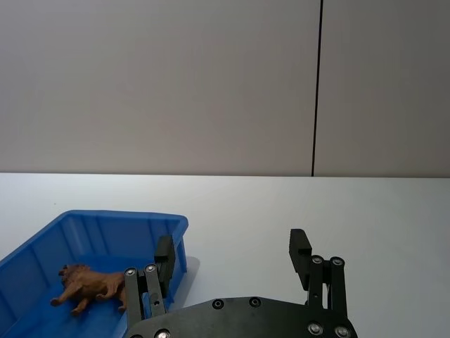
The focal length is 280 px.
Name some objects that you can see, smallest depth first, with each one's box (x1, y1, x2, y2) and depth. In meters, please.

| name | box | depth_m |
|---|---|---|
| brown lion figurine | [50, 264, 127, 316] | 0.309 |
| blue plastic bin | [0, 211, 188, 338] | 0.379 |

